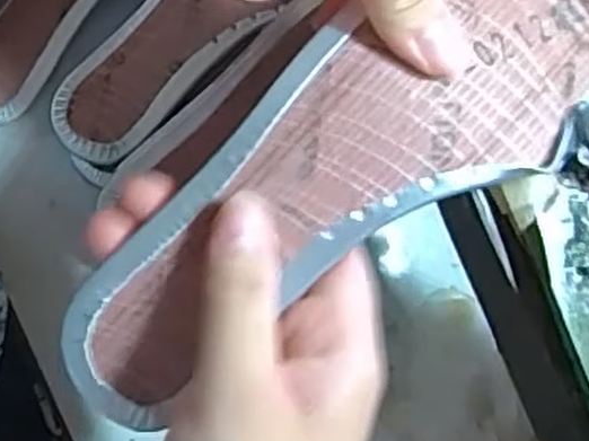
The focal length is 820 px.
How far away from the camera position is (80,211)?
0.42 meters

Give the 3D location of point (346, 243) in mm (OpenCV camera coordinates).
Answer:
(16, 6, 262)

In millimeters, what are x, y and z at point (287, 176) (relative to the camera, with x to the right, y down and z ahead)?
(-3, -14, 260)

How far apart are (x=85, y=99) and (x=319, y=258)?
0.20 meters

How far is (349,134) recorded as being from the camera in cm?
25.7

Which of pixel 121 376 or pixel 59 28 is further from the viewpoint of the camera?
pixel 59 28

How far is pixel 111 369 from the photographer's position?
0.26 m

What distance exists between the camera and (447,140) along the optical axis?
0.839 ft

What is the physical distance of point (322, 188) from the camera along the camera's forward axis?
0.26 metres

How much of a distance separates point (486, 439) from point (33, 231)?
246 millimetres

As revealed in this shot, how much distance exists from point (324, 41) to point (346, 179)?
0.145 ft

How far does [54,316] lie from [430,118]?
9.71 inches

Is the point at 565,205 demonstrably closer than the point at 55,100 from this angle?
Yes

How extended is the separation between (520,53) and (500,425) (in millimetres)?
223

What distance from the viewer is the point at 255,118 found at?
262 millimetres

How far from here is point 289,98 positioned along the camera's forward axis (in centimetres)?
26.0

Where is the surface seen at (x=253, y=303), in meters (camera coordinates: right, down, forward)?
(-0.012, 0.024, 0.242)

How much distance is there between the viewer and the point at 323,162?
0.26m

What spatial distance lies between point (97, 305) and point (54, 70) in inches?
7.74

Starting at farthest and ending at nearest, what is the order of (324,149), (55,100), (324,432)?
(55,100)
(324,149)
(324,432)

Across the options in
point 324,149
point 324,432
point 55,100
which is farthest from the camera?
point 55,100

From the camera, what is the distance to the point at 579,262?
0.27m
